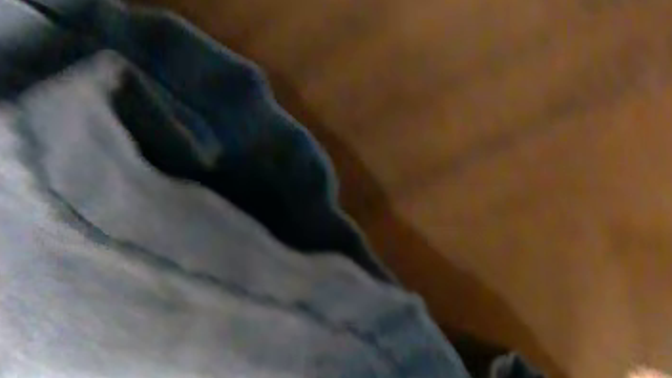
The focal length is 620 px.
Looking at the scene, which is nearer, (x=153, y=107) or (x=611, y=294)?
(x=611, y=294)

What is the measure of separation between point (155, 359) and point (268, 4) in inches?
2.57

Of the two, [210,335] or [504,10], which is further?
[210,335]

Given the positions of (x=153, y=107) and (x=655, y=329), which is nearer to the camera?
(x=655, y=329)

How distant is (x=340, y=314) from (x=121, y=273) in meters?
0.04

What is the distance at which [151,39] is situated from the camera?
3.73 inches

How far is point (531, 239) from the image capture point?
0.08m

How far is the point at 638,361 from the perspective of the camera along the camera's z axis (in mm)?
77

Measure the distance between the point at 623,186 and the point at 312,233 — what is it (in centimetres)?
4.6

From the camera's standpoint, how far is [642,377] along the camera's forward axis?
0.08m

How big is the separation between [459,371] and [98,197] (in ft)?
0.21

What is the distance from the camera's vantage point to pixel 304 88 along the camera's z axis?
85 mm

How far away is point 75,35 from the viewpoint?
10.0 centimetres

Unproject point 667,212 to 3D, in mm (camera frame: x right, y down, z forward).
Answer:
(39, 3, 68)

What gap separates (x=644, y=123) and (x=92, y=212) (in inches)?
3.40

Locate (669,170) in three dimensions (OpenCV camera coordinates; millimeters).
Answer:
(38, -2, 66)

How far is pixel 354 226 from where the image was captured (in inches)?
3.63

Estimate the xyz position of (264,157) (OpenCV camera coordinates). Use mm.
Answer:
(-10, -4, 94)

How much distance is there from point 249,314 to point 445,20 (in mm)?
58

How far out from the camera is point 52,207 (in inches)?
4.41

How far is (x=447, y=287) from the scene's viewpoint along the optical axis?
8.7cm
